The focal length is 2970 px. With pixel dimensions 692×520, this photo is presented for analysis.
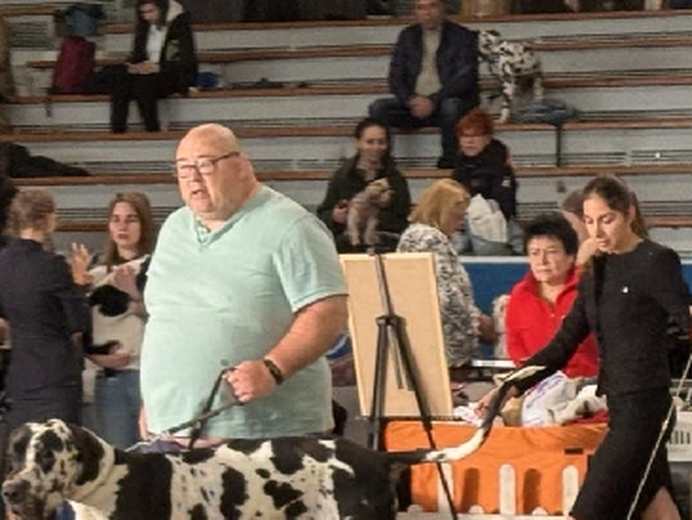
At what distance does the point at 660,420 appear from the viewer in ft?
34.1

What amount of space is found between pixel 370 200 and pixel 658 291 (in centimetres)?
660

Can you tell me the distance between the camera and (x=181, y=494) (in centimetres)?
884

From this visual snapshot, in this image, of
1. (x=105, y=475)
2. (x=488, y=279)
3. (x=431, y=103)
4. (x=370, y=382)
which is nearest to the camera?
(x=105, y=475)

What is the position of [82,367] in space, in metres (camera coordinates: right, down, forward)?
(-1.13, 0.46, 12.84)

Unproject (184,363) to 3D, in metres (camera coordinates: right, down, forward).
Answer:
(-0.49, 0.32, 9.14)

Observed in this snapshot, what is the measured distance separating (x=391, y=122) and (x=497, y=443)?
9.29m

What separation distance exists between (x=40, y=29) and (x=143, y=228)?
485 inches

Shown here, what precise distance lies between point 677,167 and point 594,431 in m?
9.06

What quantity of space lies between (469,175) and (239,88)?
5102 millimetres

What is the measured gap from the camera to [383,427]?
12528mm

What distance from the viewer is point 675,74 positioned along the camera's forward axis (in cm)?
2205

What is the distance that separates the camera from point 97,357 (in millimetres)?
13201

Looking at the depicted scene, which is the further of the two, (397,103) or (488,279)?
(397,103)

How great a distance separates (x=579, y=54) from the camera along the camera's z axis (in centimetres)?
2228

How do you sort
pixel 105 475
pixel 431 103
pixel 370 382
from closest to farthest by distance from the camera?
1. pixel 105 475
2. pixel 370 382
3. pixel 431 103

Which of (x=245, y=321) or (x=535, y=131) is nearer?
(x=245, y=321)

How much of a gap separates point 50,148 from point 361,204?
24.2ft

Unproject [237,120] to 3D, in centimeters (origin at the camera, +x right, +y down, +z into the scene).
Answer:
(-84, -108, 2324)

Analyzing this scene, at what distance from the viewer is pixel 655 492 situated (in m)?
10.5

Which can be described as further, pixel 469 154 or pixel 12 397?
pixel 469 154

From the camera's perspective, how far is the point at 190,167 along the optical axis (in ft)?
29.8

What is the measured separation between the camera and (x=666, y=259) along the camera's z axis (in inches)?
403
